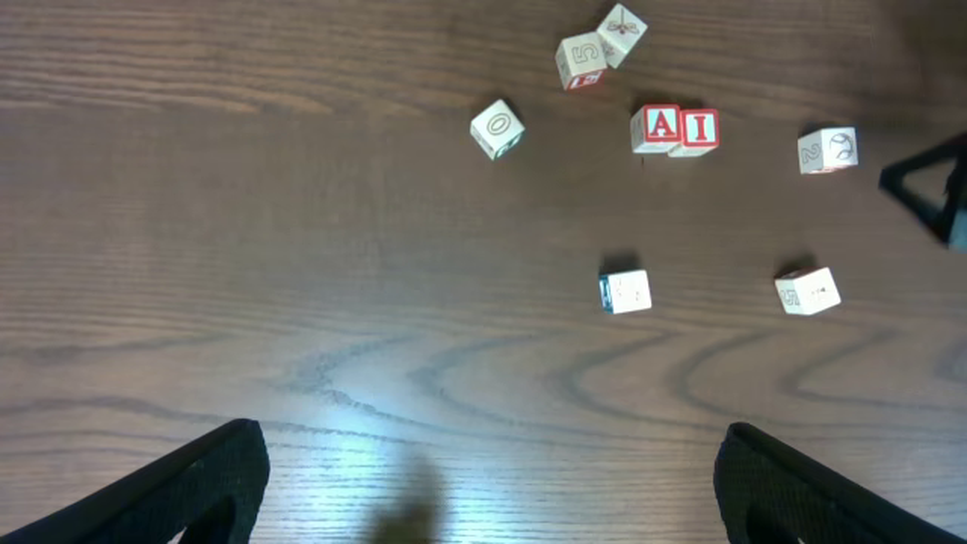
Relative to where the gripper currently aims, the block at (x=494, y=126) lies 0.6cm to the right and 0.8cm up.
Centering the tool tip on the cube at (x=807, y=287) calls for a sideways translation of 25.4cm to the right.
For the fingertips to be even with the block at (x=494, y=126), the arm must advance 31.5cm.
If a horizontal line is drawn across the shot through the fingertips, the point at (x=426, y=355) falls above it.
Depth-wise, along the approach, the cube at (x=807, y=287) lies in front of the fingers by 27.1cm.
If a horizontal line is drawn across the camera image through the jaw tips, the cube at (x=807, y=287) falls above it.
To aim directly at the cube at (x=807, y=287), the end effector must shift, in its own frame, down.
